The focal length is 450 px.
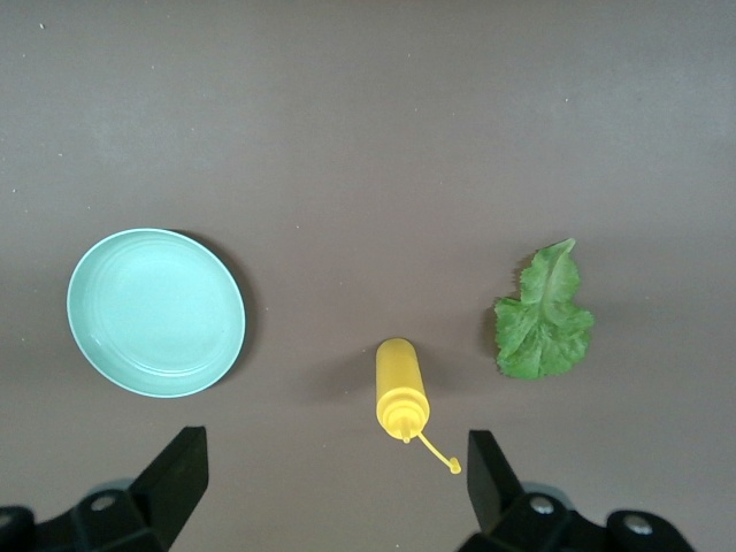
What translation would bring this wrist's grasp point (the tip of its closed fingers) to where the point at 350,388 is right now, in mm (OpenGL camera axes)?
(-14, -74, -377)

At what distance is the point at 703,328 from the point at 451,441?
329mm

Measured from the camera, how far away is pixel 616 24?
0.449 metres

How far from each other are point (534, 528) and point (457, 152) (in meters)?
0.430

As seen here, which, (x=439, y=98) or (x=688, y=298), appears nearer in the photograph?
(x=439, y=98)

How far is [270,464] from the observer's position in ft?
1.857

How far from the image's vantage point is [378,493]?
0.575m

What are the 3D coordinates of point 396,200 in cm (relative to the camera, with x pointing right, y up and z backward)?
(2.8, 8.5, -49.0)

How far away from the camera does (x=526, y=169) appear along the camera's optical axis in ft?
1.581

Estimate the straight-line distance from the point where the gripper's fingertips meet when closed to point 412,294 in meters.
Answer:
0.357

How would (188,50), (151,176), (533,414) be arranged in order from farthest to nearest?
(533,414)
(151,176)
(188,50)

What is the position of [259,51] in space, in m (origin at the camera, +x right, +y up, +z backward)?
(-0.115, 0.234, -0.455)

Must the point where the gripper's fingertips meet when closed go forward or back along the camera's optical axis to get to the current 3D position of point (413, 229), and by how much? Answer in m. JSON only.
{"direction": "forward", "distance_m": 0.333}

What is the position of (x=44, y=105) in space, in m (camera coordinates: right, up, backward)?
(-0.346, 0.183, -0.468)

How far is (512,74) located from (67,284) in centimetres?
54.9

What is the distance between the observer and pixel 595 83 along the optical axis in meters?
0.461

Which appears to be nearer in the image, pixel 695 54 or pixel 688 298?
pixel 695 54

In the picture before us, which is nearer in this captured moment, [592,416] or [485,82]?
[485,82]

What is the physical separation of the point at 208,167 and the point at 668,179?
503mm

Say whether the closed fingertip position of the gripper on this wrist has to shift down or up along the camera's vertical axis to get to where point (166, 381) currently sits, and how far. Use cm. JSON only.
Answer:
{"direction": "down", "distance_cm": 6.3}

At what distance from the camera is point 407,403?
0.381m

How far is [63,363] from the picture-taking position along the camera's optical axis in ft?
1.758

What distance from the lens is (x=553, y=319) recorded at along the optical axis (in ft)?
1.637

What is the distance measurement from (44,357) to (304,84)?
447 millimetres

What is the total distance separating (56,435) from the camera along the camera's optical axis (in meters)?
0.558

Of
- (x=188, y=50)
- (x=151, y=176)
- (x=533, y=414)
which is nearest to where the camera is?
(x=188, y=50)

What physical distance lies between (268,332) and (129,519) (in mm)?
430
